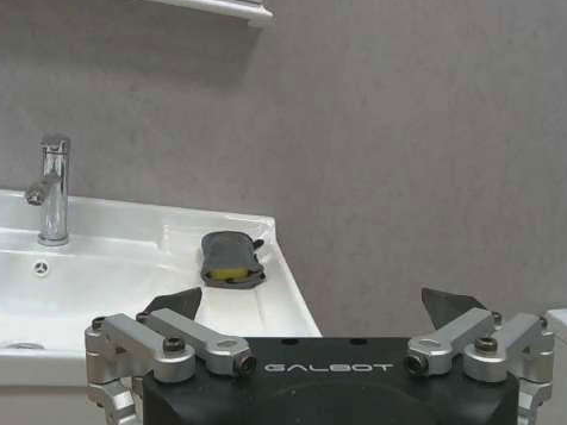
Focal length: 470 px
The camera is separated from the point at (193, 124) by 890 mm.
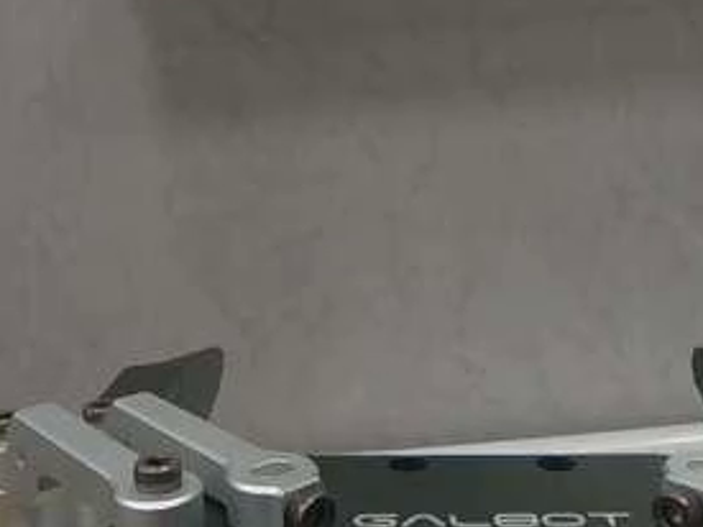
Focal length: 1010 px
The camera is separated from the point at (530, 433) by 737 mm.
